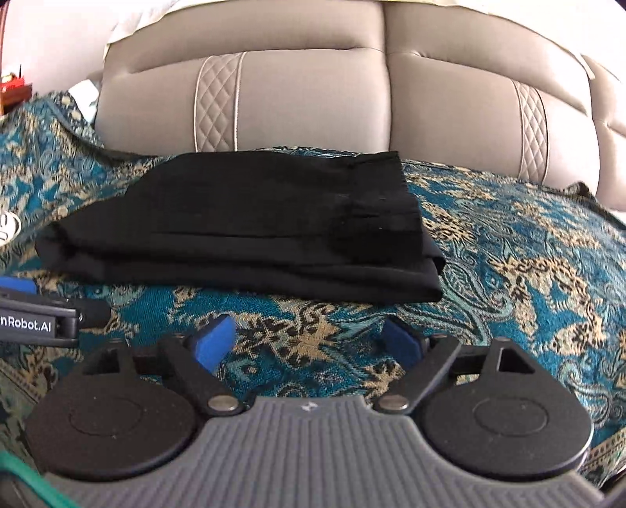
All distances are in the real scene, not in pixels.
- the spot at pixel <345, 192>–the spot at pixel <348, 288> distance: 97 millimeters
- the spot at pixel <504, 193>–the spot at pixel <215, 203> distance: 390 millimeters
- the spot at pixel <540, 208>–the spot at pixel <357, 337> distance: 349 millimeters
- the spot at pixel <504, 193> range from camera: 358 millimeters
